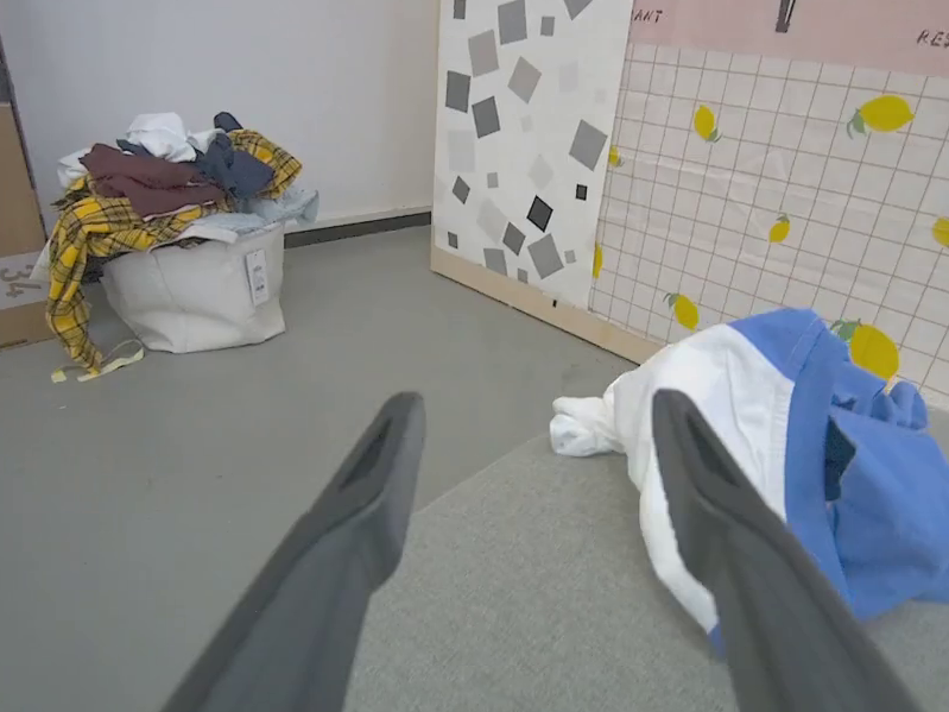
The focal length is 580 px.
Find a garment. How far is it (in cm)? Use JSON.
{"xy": [165, 186], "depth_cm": 105.6}
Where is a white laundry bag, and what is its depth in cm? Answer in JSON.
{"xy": [191, 296], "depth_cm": 117.9}
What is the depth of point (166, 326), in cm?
121.8
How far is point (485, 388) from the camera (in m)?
1.201
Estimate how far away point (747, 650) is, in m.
0.073
